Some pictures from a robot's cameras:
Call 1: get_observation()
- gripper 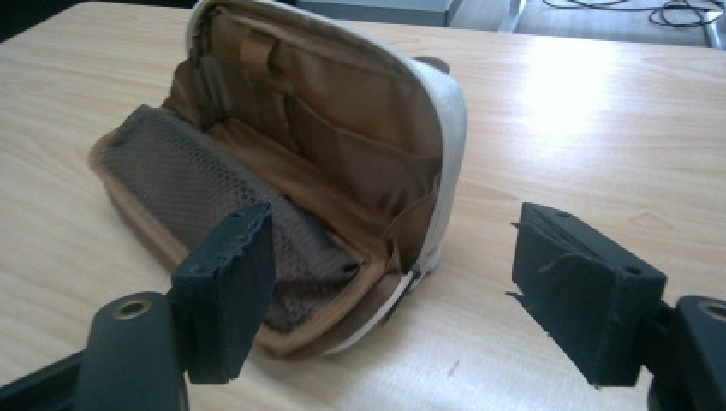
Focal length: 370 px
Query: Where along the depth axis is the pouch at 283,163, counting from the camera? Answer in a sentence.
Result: The camera sees the pouch at 283,163 at a depth of 26.4 cm.
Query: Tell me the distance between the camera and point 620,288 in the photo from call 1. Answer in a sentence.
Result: The scene depth at point 620,288 in the photo from call 1 is 6.5 cm.
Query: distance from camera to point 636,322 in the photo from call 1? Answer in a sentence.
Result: Relative to the camera, point 636,322 in the photo from call 1 sits at a depth of 6.7 cm.
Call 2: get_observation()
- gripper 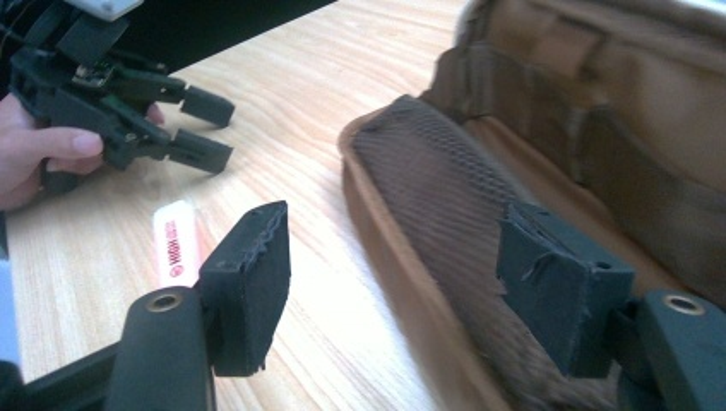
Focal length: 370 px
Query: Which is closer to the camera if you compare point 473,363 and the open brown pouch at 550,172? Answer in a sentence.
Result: From the camera's viewpoint, the closer of point 473,363 and the open brown pouch at 550,172 is point 473,363.
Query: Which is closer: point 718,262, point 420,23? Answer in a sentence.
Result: Of point 718,262 and point 420,23, the shallower in depth is point 718,262.
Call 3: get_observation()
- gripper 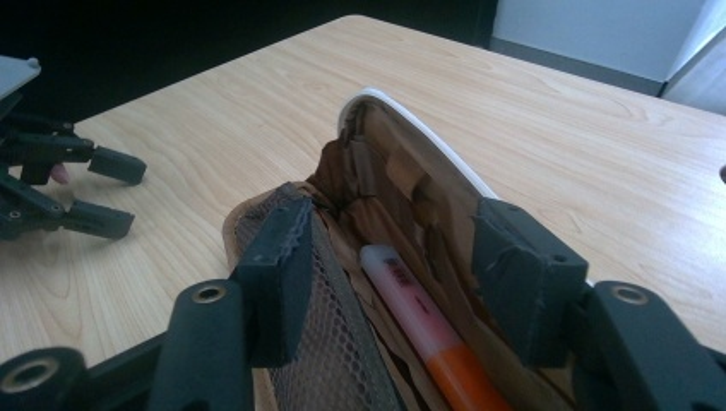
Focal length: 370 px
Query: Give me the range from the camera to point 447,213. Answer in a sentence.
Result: The distance from the camera to point 447,213 is 16.2 cm.
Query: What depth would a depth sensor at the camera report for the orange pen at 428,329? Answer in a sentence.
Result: By my estimate, the orange pen at 428,329 is 19.3 cm from the camera.
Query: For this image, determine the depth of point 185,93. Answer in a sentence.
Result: Point 185,93 sits 46.1 cm from the camera.
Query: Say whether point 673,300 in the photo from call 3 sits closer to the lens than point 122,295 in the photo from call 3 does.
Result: yes
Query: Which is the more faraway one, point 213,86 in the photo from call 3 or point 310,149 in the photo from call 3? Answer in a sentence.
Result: Of the two, point 213,86 in the photo from call 3 and point 310,149 in the photo from call 3, the farther is point 213,86 in the photo from call 3.
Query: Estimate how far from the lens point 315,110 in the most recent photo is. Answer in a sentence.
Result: The distance between the lens and point 315,110 in the most recent photo is 40.2 cm.
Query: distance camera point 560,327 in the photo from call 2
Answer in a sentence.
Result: Looking through the camera, point 560,327 in the photo from call 2 is about 7.4 cm away.
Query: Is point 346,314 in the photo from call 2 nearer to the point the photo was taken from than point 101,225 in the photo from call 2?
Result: yes
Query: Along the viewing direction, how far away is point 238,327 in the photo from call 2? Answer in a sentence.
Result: The range from the camera to point 238,327 in the photo from call 2 is 7.0 cm.
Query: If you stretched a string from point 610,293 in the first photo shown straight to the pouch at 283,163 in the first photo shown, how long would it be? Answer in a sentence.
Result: The real-world distance between point 610,293 in the first photo shown and the pouch at 283,163 in the first photo shown is approximately 22.7 cm.
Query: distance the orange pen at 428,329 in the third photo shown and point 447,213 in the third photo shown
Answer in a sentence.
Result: The orange pen at 428,329 in the third photo shown and point 447,213 in the third photo shown sit about 6.9 cm from each other.
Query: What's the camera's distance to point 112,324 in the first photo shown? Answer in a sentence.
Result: From the lens, point 112,324 in the first photo shown is about 5.9 cm away.
